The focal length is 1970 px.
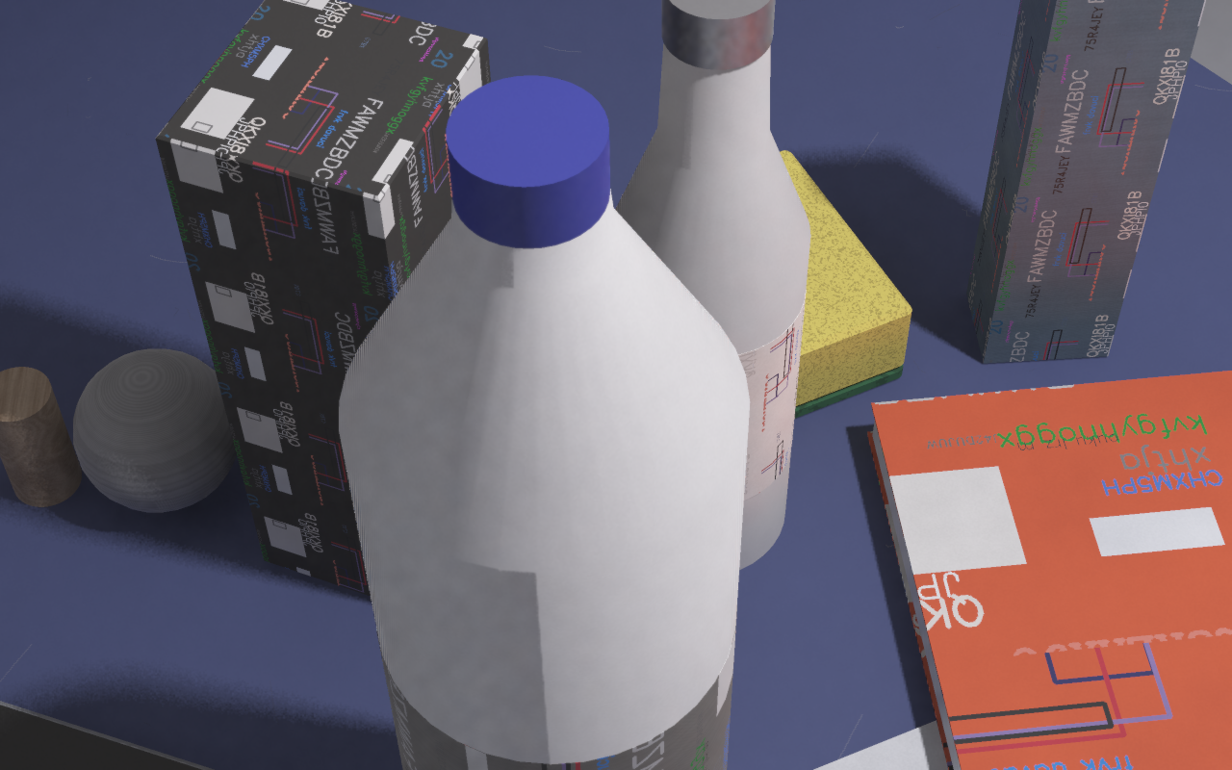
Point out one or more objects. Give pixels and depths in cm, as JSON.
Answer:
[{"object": "cylinder", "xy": [36, 440], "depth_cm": 67.2}, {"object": "box", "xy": [310, 236], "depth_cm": 53.6}]

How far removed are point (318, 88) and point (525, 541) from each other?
0.20 meters

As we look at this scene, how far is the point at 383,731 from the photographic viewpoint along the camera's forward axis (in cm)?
63.8

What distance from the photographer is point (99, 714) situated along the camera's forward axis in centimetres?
64.3

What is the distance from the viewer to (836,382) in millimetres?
714

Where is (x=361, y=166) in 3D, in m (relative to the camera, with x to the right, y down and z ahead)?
(-0.067, -0.058, 0.521)

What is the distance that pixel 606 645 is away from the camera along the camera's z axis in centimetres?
41.9

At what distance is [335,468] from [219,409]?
7.2 centimetres

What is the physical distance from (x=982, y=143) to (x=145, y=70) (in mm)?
356

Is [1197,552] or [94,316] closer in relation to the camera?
[1197,552]

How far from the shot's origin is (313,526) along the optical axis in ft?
2.14

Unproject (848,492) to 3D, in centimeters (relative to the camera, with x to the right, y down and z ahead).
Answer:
(8.2, 3.8, 69.8)

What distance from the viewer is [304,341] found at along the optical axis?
57.4 centimetres

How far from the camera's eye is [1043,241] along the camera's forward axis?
68.6cm

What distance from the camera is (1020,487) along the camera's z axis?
0.67m

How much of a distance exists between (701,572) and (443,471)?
6.4 centimetres

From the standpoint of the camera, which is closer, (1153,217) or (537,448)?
(537,448)

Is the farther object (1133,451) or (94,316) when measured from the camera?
(94,316)
